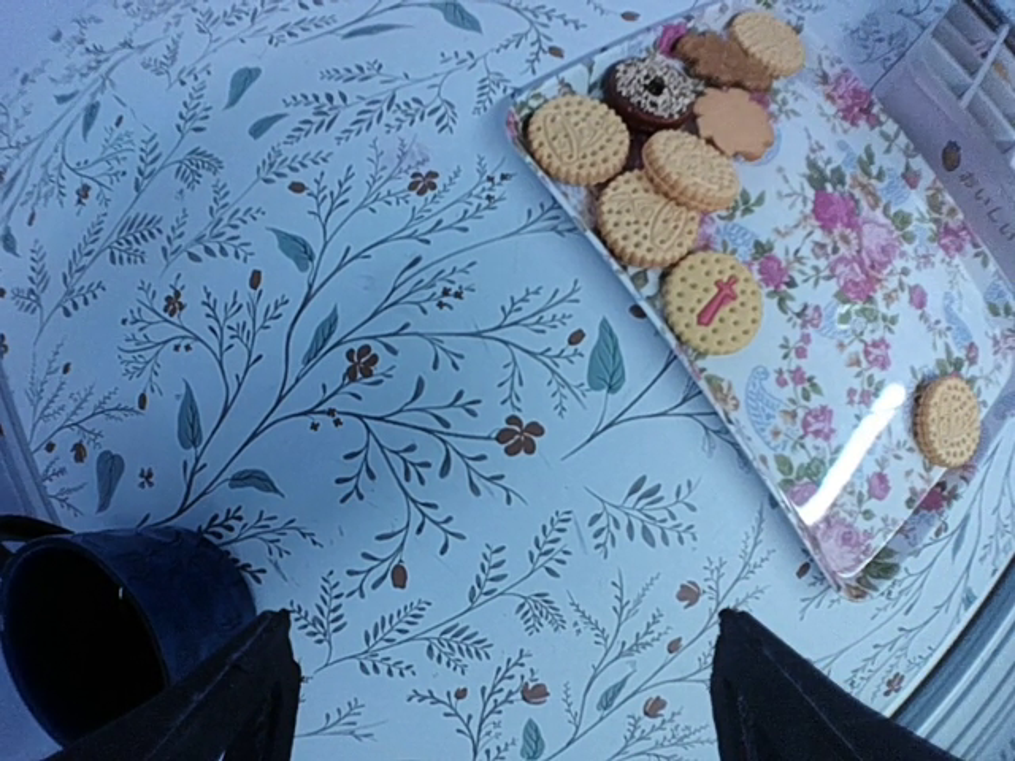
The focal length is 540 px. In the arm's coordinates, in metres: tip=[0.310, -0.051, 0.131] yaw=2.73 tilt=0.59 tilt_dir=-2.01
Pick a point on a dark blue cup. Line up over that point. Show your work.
Dark blue cup: pixel (97, 646)
Going straight down, the gripper lands at: (500, 541)
Offset right in the picture ≈ -0.168 m
Offset up in the picture ≈ -0.050 m
Picture right, in the arm's axes = (cos(yaw), sin(yaw)) = (cos(2.73), sin(2.73)) = (-0.916, 0.400)
Picture up, in the arm's axes = (-sin(yaw), cos(yaw)) = (-0.400, -0.916)
Move = offset right * picture right + offset up * picture up = -0.168 * (-0.916, 0.400) + (-0.050) * (-0.400, -0.916) = (0.174, -0.021) m
Goal = tip + move = (0.310, -0.051) + (0.174, -0.021) = (0.484, -0.072) m
Distance to move = sqrt(0.174^2 + (-0.021)^2) = 0.175 m
Lined up before the move (within 0.02 m)? 0.175 >= 0.02, so no
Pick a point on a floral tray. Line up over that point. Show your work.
Floral tray: pixel (885, 294)
Going straight down, the gripper lands at: (500, 541)
Offset right in the picture ≈ 0.205 m
Offset up in the picture ≈ 0.113 m
Picture right, in the arm's axes = (cos(yaw), sin(yaw)) = (cos(2.73), sin(2.73)) = (-0.916, 0.400)
Picture up, in the arm's axes = (-sin(yaw), cos(yaw)) = (-0.400, -0.916)
Move = offset right * picture right + offset up * picture up = 0.205 * (-0.916, 0.400) + 0.113 * (-0.400, -0.916) = (-0.233, -0.022) m
Goal = tip + move = (0.310, -0.051) + (-0.233, -0.022) = (0.077, -0.073) m
Distance to move = sqrt((-0.233)^2 + (-0.022)^2) = 0.234 m
Lined up before the move (within 0.02 m)? 0.234 >= 0.02, so no
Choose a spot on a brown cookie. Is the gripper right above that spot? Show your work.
Brown cookie: pixel (714, 56)
Going straight down, the gripper lands at: (500, 541)
Offset right in the picture ≈ 0.117 m
Offset up in the picture ≈ 0.243 m
Picture right, in the arm's axes = (cos(yaw), sin(yaw)) = (cos(2.73), sin(2.73)) = (-0.916, 0.400)
Picture up, in the arm's axes = (-sin(yaw), cos(yaw)) = (-0.400, -0.916)
Move = offset right * picture right + offset up * picture up = 0.117 * (-0.916, 0.400) + 0.243 * (-0.400, -0.916) = (-0.204, -0.176) m
Goal = tip + move = (0.310, -0.051) + (-0.204, -0.176) = (0.106, -0.227) m
Distance to move = sqrt((-0.204)^2 + (-0.176)^2) = 0.269 m
Lined up (within 0.02 m)? 0.269 >= 0.02, so no
